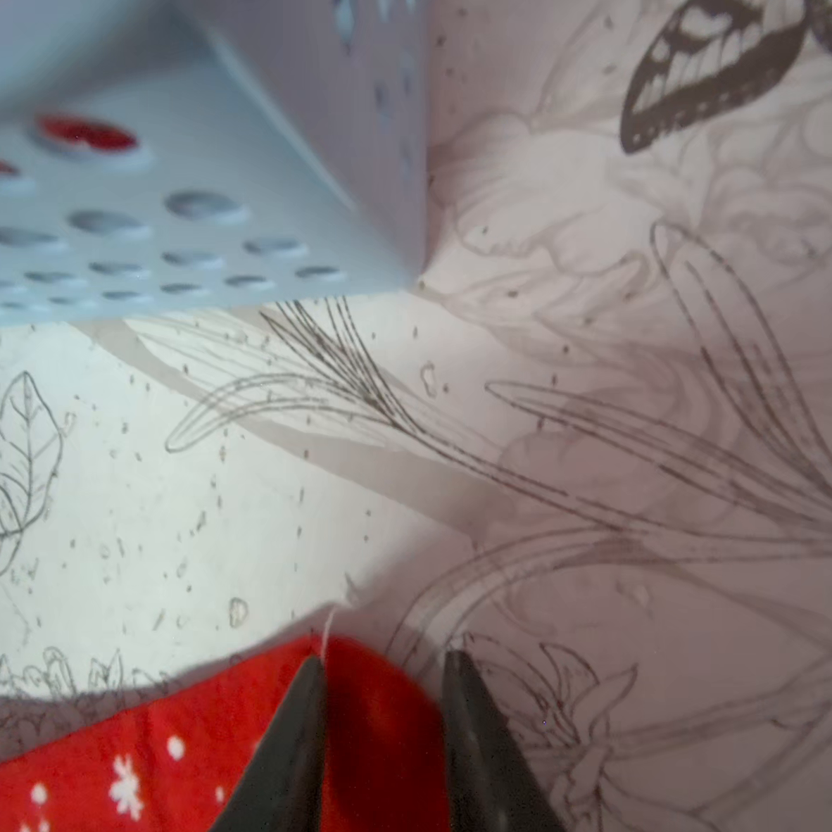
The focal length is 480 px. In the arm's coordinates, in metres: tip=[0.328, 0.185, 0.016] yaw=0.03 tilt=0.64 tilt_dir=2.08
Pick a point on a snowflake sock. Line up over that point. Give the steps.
Snowflake sock: at (139, 778)
Spot straight below the gripper: (393, 676)
Error right in the image ≈ -0.061 m
Error up in the image ≈ -0.028 m
Image right, in the arm's axes = (cos(yaw), sin(yaw)) = (cos(0.03), sin(0.03)) = (1.000, 0.030)
Image up, in the arm's axes = (-sin(yaw), cos(yaw)) = (-0.030, 1.000)
Move = error right * image right + error up * image up = -0.061 * (1.000, 0.030) + (-0.028) * (-0.030, 1.000) = (-0.060, -0.030) m
Goal = tip + move = (0.328, 0.185) + (-0.060, -0.030) = (0.268, 0.155) m
Length of the move = sqrt((-0.060)^2 + (-0.030)^2) = 0.067 m
Already lined up (within 0.02 m)? 0.067 >= 0.02, so no
